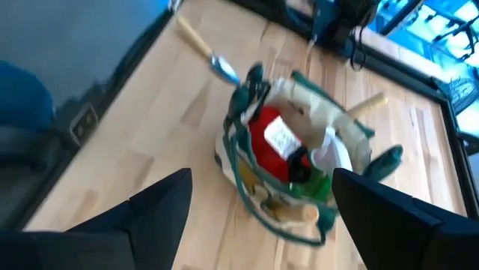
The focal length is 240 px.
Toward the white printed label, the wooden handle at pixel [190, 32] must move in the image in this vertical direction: down.
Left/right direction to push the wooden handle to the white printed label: right.
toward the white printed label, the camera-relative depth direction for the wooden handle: closer
